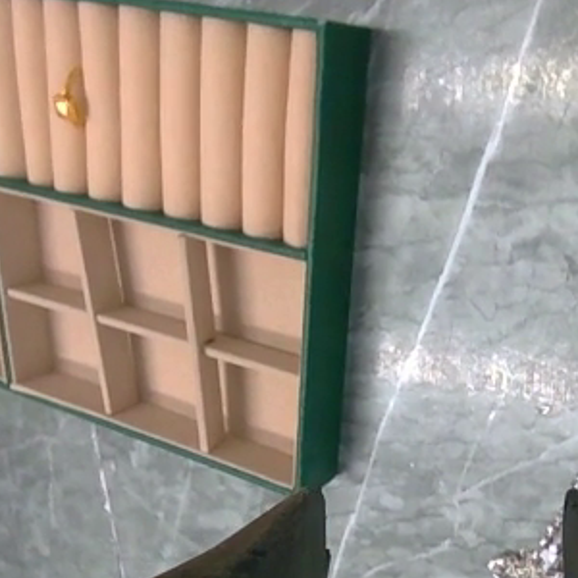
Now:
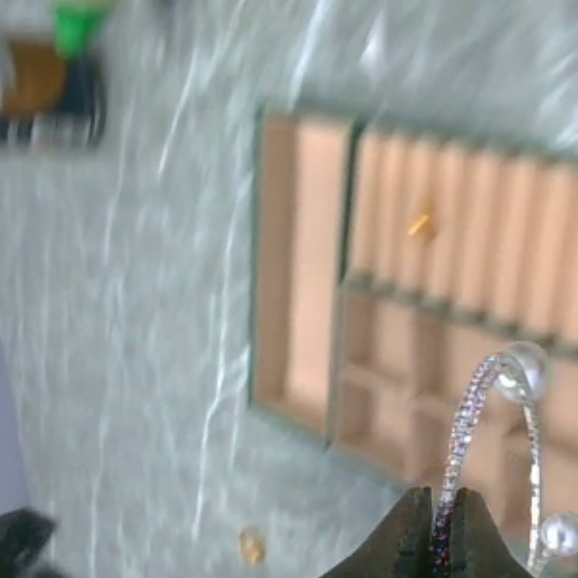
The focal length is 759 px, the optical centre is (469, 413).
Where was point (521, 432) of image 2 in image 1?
[219, 341]
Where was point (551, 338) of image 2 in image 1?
[237, 225]
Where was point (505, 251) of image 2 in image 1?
[168, 130]
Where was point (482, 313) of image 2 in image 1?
[154, 206]
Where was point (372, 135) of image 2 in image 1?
out of view
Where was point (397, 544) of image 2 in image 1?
on the gripper
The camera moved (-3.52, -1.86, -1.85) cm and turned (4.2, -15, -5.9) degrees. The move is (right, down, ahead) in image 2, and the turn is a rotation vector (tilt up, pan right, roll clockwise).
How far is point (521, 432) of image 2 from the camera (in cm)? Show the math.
Match in image 1: (219, 341)
Lens distortion: small
Without the rotation = (219, 341) rotated by (-4.2, 15, 5.9) degrees = (432, 385)
Shift in x = 432 - 521 = -89 px
Pixels from centre = 432 - 469 = -37 px
Depth = (focal length * move right - pixels from centre * move ahead) / shift = (759 * (-3.52) - (-37) * (-1.85)) / (-89) = (-2671.68 - 68.45) / (-89) = -2740.13 / (-89) = 30.8 cm
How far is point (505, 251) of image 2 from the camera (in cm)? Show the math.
Match in image 1: (168, 130)
Lens distortion: small
Without the rotation = (168, 130) rotated by (-4.2, 15, 5.9) degrees = (410, 189)
Shift in x = 410 - 505 = -95 px
Pixels from centre = 410 - 469 = -59 px
Depth = (focal length * move right - pixels from centre * move ahead) / shift = (759 * (-3.52) - (-59) * (-1.85)) / (-95) = (-2671.68 - 109.15) / (-95) = -2780.83 / (-95) = 29.3 cm
